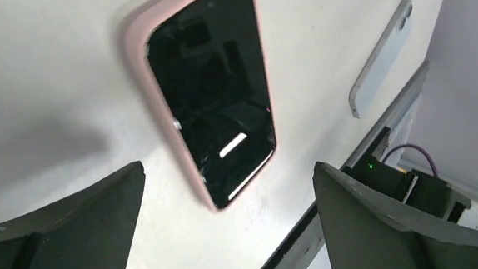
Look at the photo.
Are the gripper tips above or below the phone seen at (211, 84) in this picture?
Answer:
below
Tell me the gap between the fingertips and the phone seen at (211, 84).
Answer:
1.9 inches
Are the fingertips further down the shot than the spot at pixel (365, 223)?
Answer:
no
